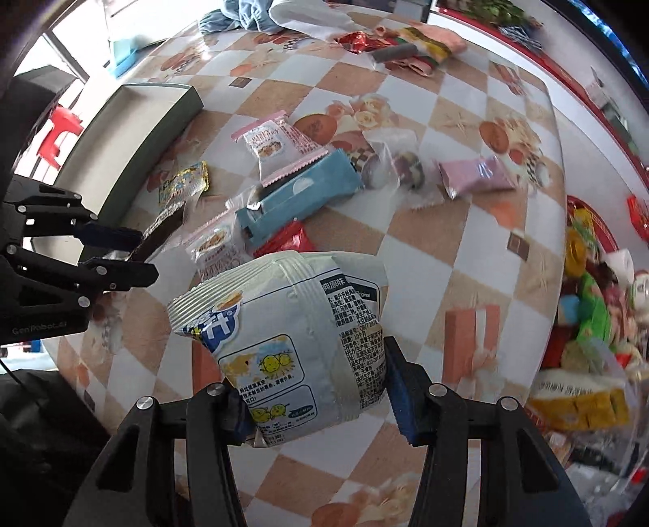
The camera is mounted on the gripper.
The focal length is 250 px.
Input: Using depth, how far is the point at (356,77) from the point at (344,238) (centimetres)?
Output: 20.1cm
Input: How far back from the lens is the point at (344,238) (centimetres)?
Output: 19.1cm
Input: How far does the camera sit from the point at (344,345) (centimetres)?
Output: 8.5cm
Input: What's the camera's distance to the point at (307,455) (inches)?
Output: 6.6in
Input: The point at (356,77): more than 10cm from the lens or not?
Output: Yep
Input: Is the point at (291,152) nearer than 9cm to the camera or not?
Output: Nope
